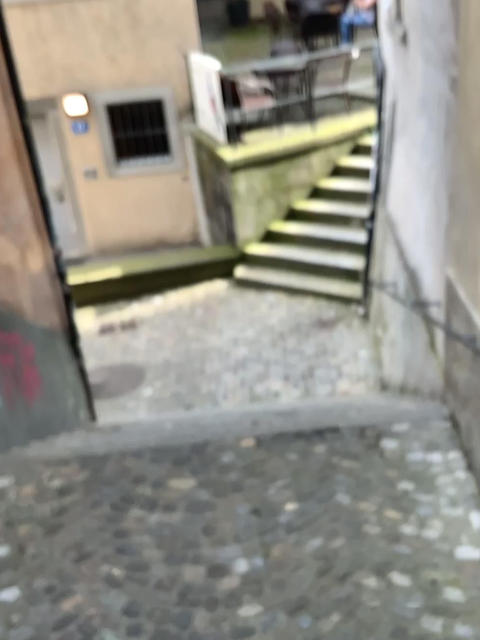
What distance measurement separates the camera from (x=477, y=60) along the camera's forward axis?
120 inches

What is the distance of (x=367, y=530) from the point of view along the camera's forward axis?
10.9ft

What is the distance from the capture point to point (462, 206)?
353 centimetres

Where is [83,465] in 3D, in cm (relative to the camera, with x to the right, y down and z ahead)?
(-78, 73, 402)

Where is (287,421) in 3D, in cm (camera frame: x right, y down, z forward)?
(25, 53, 415)

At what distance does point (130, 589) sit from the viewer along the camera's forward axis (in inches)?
124

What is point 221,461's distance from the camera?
391cm

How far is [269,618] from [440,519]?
0.87 metres

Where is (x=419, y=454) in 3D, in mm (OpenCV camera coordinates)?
(862, 648, 3771)

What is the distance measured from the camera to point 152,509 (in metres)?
3.63

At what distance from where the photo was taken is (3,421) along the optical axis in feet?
15.1

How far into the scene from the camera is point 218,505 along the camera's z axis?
3.59 metres

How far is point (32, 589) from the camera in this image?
3220 mm
